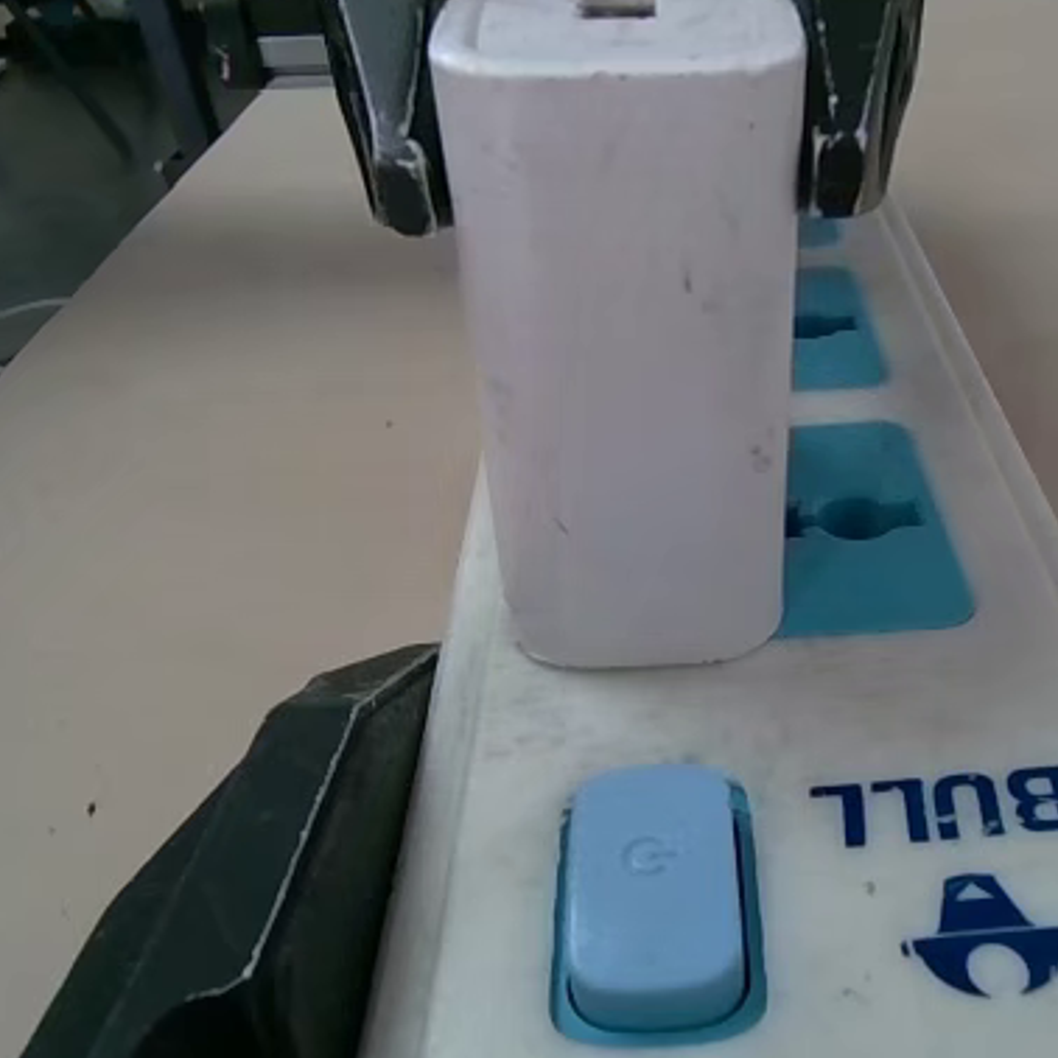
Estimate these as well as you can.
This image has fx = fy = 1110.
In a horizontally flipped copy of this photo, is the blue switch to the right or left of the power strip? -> right
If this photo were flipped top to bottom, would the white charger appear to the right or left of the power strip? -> left
